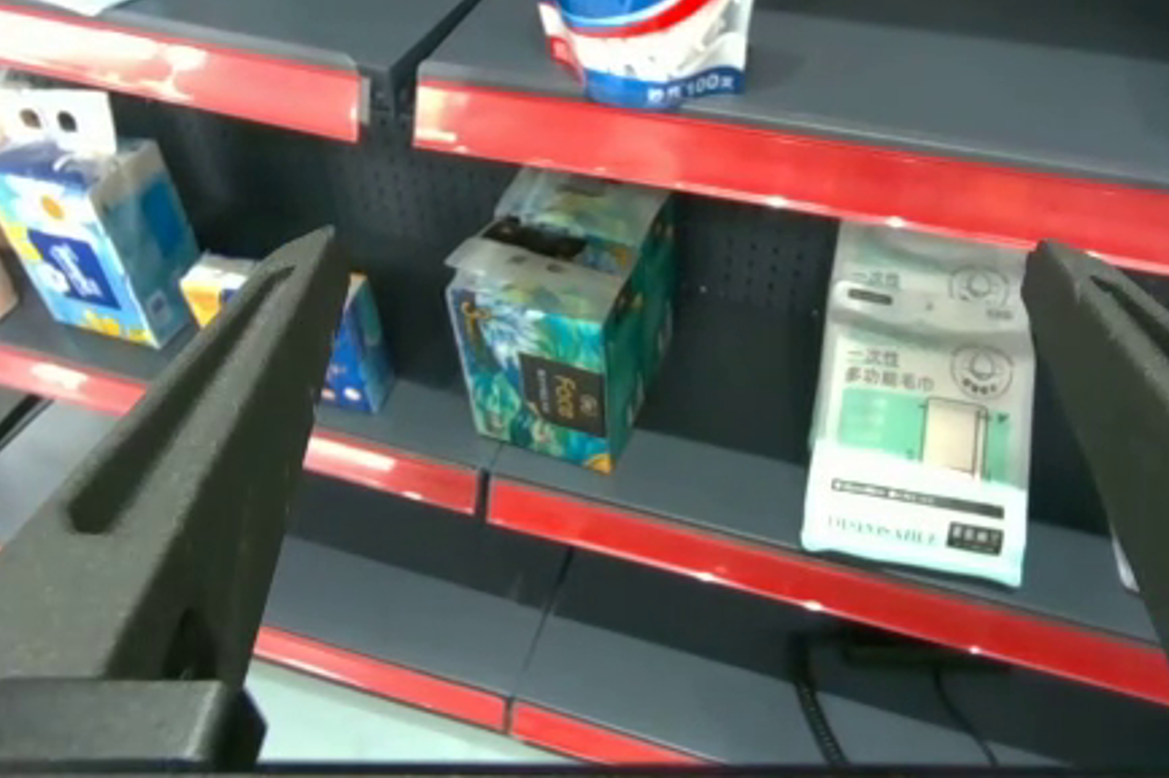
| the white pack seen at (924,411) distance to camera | 28.1 inches |
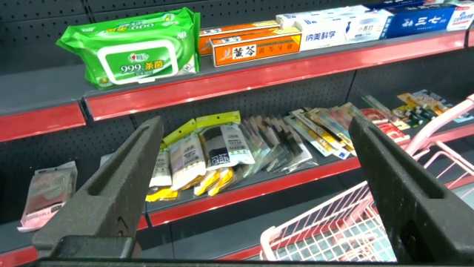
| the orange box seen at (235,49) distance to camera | 18.2 inches |
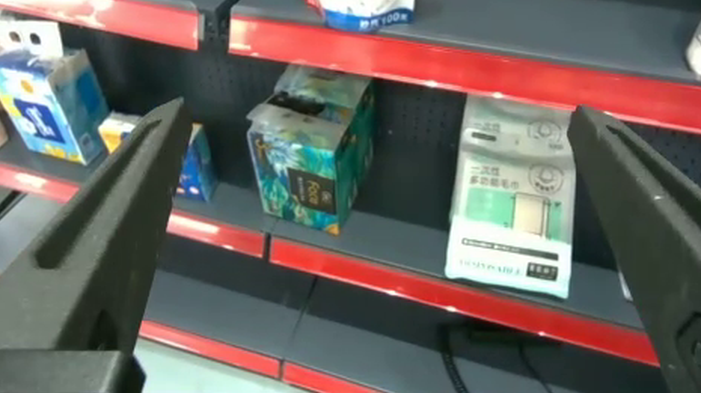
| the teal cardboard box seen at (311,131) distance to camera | 25.8 inches |
